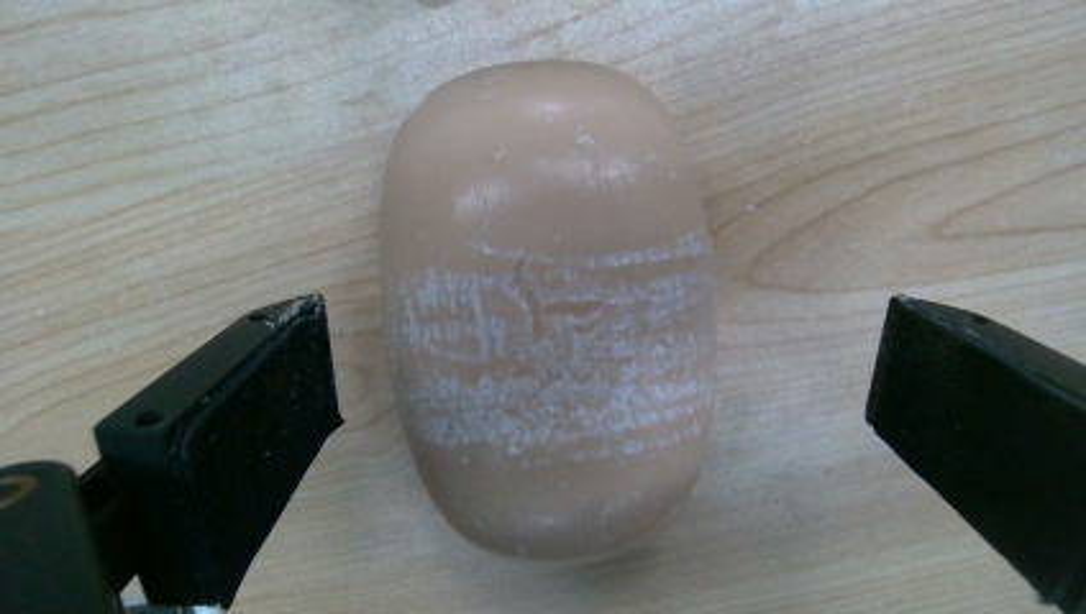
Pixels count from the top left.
width (the beige oval soap bar): 53mm
length estimate for the beige oval soap bar: 82mm
distance camera to the beige oval soap bar: 84mm
